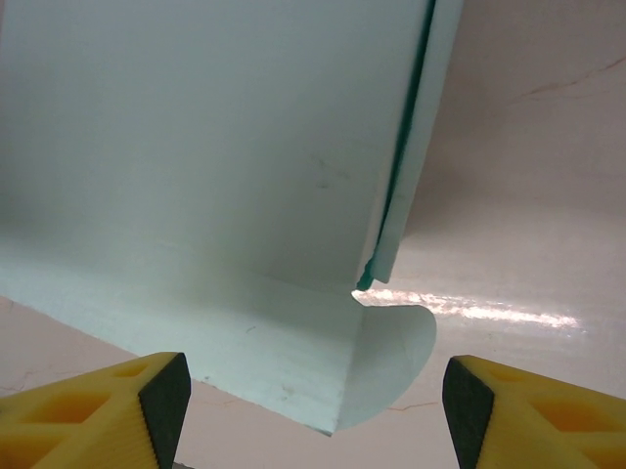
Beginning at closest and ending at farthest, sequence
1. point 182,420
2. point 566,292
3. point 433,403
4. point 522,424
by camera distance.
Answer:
point 522,424 → point 182,420 → point 566,292 → point 433,403

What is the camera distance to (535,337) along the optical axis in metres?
0.149

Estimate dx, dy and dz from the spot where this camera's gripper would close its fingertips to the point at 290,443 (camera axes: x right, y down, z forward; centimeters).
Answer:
(-1.2, 8.0, 11.3)

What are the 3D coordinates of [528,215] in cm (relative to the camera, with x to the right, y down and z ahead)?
(7.9, -0.7, 13.8)

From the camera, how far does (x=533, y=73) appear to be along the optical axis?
0.414 ft

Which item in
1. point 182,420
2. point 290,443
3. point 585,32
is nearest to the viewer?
point 182,420

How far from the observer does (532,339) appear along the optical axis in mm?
150

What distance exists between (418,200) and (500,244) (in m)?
0.035

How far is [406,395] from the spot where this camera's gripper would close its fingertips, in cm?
10.0

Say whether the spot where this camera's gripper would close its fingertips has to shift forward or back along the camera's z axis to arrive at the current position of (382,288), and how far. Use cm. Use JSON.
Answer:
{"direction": "forward", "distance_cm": 7.1}

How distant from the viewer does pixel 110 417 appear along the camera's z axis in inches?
2.45

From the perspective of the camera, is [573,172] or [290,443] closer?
[573,172]

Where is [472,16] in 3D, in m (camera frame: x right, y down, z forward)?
(0.054, -0.073, 0.127)

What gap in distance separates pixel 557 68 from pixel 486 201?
48 mm

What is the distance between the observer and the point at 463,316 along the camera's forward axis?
15.6 cm

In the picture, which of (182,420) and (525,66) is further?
(525,66)

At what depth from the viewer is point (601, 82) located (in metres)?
0.121

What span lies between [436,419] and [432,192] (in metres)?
0.104

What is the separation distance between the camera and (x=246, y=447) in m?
0.219

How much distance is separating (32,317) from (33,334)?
0.015m

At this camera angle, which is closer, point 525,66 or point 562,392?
point 562,392

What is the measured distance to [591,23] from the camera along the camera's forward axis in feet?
0.387

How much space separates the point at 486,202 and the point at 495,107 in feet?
0.110

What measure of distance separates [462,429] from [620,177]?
0.334ft

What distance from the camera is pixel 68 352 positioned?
25.2cm

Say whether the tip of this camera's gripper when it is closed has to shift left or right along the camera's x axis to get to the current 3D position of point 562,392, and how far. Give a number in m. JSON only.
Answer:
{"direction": "right", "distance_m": 0.046}

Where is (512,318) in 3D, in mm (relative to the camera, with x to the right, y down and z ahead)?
(79, 33, 150)
